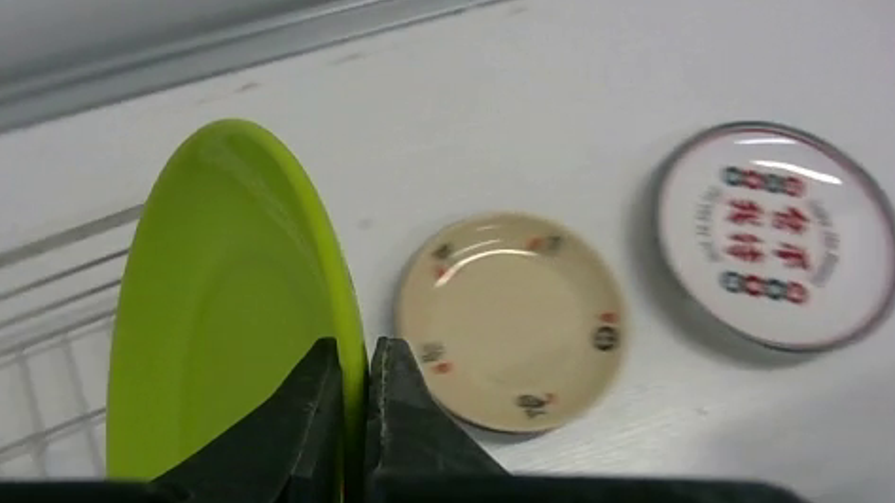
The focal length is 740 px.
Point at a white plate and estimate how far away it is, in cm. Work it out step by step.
Location: (776, 231)
Endpoints: (687, 143), (872, 328)
Span in the image = √((872 - 687)² + (328 - 143)²) = 262 px
Actual span ≈ 18.3 cm
Depth = focal length · actual span / span in the image = 740 · 18.3 / 262 = 51.7 cm
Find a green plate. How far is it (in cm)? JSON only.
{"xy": [237, 282], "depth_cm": 20.4}
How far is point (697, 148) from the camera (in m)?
0.566
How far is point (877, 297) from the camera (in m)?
0.524
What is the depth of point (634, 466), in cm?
47.9
